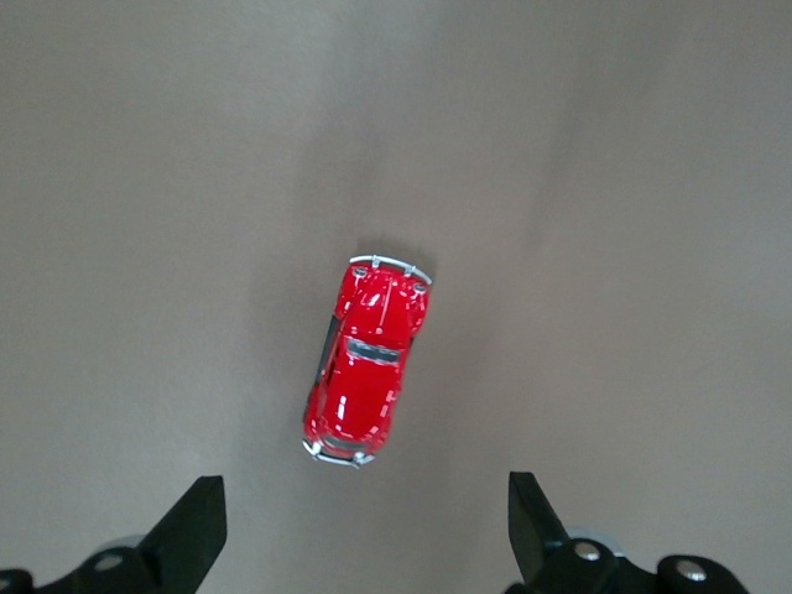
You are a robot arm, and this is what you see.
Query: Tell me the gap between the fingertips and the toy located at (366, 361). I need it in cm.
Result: roughly 7.9cm
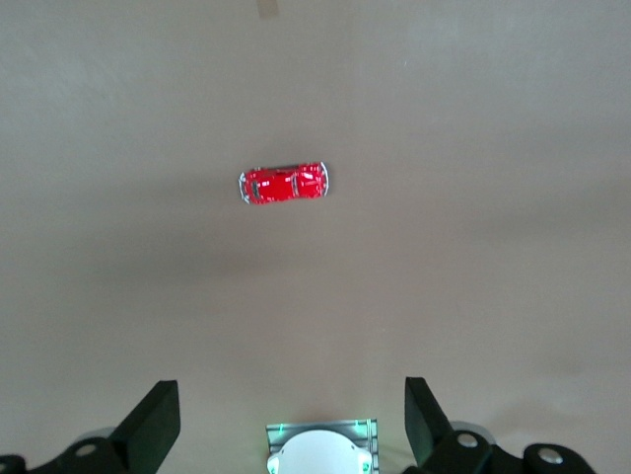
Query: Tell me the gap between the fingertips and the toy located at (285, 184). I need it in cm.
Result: roughly 35.2cm
